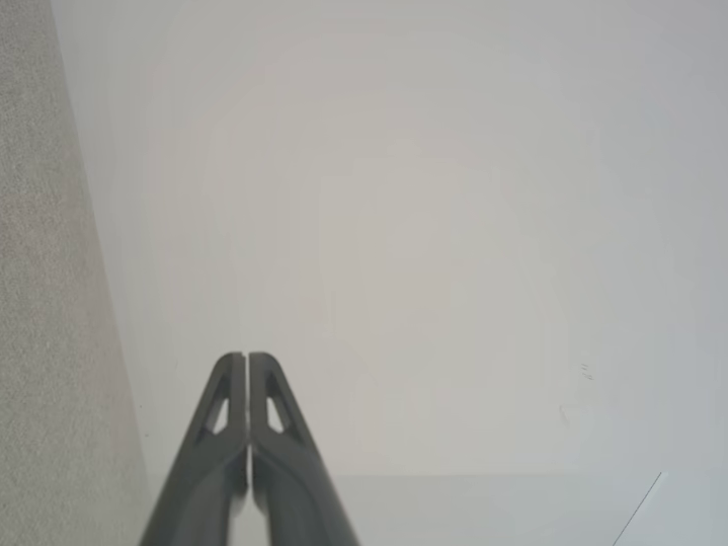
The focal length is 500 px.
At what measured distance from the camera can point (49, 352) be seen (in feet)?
0.867

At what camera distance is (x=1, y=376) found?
0.211 meters

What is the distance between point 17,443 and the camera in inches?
8.83

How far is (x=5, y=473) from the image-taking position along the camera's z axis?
0.213m

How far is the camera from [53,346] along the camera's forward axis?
10.64 inches

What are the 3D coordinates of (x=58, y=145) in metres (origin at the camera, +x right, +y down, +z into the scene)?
(-0.201, -0.086, 0.298)

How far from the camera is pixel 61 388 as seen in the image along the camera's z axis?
10.97 inches

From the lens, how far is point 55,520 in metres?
0.269

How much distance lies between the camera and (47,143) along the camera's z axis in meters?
0.275

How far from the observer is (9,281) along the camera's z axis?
0.221m
